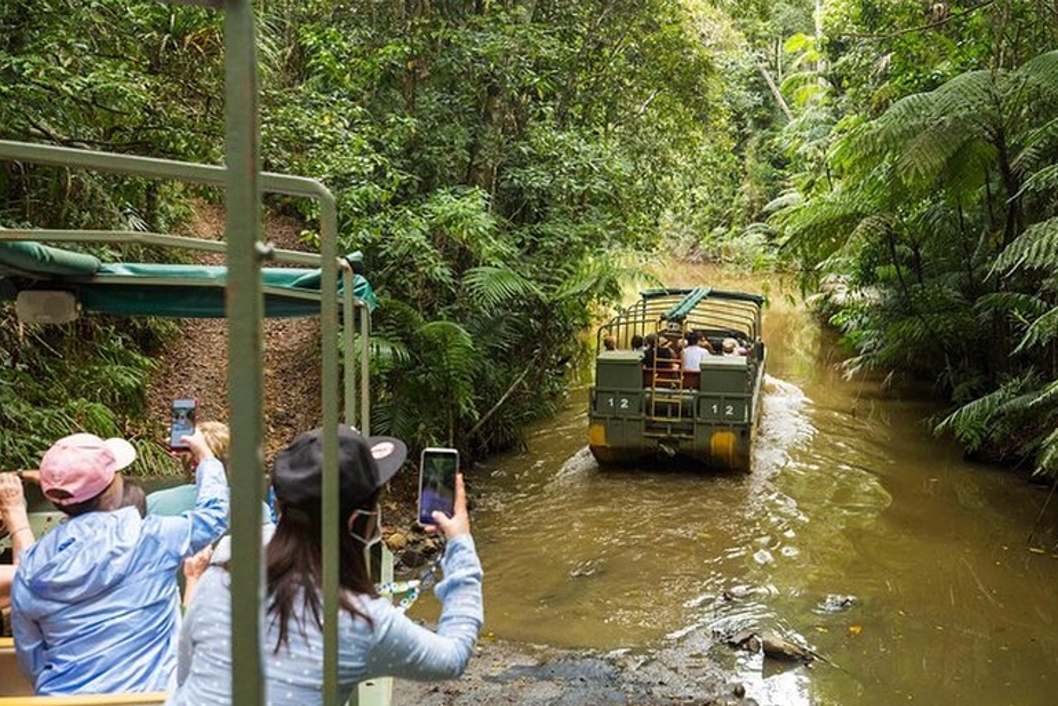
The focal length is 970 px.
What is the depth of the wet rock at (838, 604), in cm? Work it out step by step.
Opposite edges: (820, 604), (857, 603)
Actual span: about 27.6 cm
Span in the image = sqrt((857 - 820)^2 + (604 - 603)^2) = 37 px
Depth = focal length * actual span / span in the image = 970 * 27.6 / 37 = 723.6 cm
